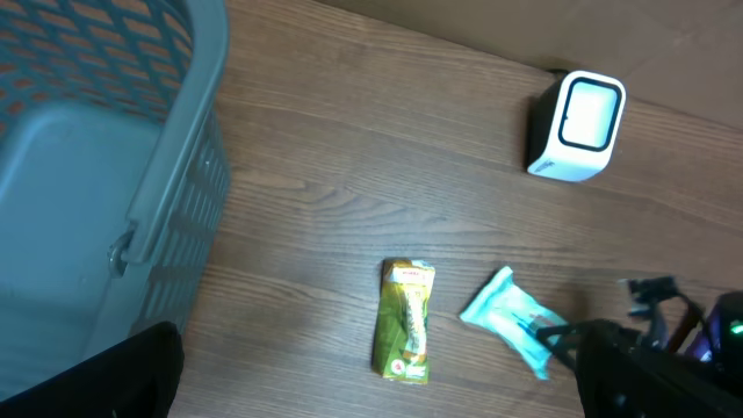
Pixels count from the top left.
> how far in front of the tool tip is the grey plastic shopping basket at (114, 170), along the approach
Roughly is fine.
About 33 centimeters
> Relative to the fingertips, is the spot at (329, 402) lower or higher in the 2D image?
Lower
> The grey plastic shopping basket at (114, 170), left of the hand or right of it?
Left
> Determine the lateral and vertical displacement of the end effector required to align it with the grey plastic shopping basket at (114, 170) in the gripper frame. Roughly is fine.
29 centimeters to the left, 7 centimeters down
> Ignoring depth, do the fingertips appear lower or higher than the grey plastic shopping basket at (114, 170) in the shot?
Lower
